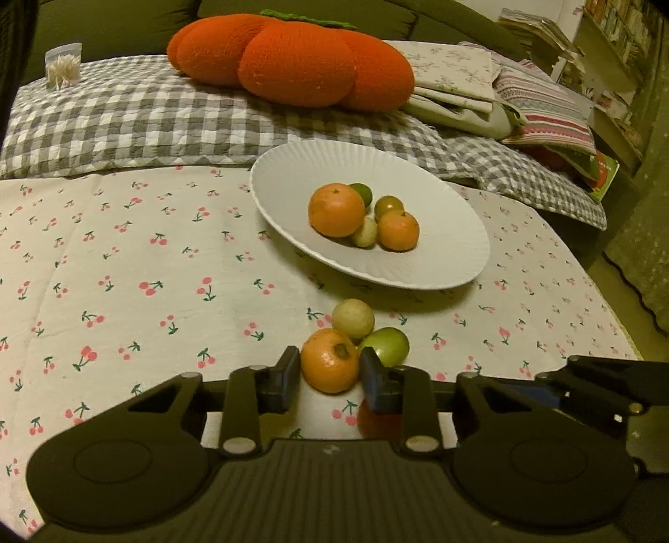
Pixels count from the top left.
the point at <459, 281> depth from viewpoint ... 195 mm
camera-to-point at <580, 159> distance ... 533 mm
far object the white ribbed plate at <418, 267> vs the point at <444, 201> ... the point at <444, 201>
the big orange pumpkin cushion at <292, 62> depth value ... 256 mm
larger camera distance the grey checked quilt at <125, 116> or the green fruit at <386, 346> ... the grey checked quilt
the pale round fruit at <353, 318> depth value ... 181 mm
